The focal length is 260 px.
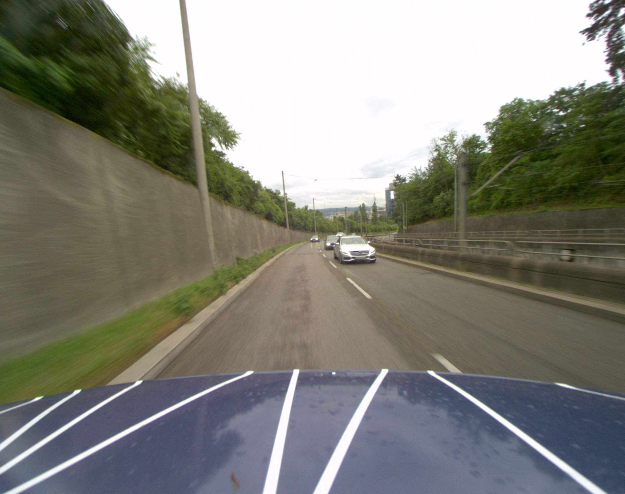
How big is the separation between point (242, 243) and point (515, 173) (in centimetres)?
3230

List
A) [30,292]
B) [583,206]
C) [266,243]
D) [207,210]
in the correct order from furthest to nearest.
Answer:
[583,206]
[266,243]
[207,210]
[30,292]

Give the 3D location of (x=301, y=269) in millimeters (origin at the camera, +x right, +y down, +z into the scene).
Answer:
(-581, 1067, 12579)

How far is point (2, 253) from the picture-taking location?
2.76m

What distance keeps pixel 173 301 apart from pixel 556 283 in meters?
8.35

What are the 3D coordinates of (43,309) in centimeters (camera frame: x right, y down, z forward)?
(-341, 79, 312)

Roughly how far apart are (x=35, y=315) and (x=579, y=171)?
119ft

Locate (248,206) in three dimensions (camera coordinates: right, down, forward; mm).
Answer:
(-6472, -4047, 25723)

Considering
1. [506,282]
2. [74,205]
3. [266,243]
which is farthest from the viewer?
[266,243]

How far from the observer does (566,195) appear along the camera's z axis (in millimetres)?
26235

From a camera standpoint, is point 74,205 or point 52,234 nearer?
point 52,234

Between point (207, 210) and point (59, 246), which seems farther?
point (207, 210)

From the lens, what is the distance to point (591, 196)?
24.1 meters

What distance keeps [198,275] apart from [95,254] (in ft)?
12.9

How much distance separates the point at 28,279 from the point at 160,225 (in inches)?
130

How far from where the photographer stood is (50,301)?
10.6 feet

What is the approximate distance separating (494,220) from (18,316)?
39.6m

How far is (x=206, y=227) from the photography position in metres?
9.27

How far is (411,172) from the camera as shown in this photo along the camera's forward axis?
213ft

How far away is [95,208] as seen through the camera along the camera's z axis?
4.24 m

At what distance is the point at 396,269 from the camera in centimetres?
1165

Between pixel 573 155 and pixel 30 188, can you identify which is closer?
pixel 30 188

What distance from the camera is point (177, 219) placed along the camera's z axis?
709cm
